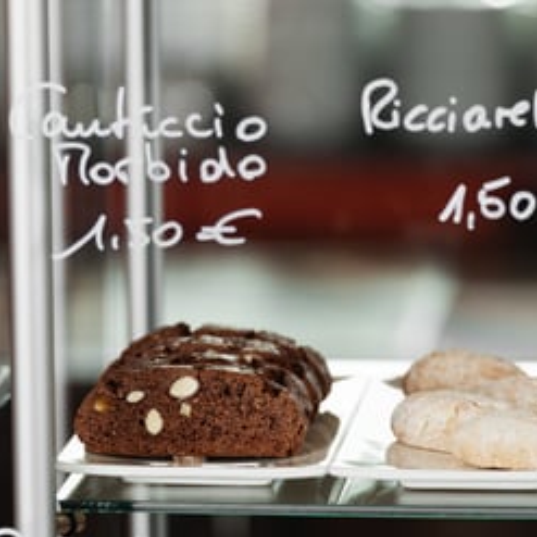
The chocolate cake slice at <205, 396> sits 57.5 inches from the camera.
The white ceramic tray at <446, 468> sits 56.4 inches from the camera.
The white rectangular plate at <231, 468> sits 56.5 inches from the camera.
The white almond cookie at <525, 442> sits 56.2 inches from the camera.
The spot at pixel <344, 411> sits 61.0 inches from the camera.
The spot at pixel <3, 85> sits 56.0 inches from the camera.
